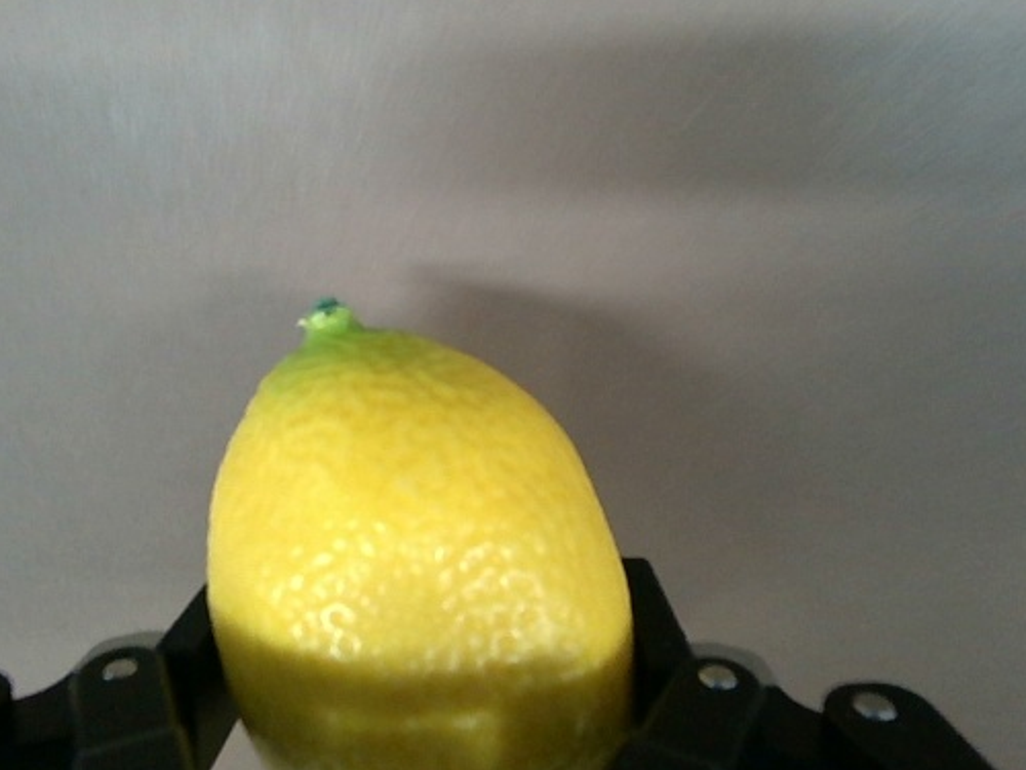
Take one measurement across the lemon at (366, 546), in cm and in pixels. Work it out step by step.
True size: about 6.1 cm
Edges: (208, 546), (616, 546)
Apparent size = 616 - 208 = 408 px
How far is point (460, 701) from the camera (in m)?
0.101
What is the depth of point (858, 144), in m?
0.155
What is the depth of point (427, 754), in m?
0.101
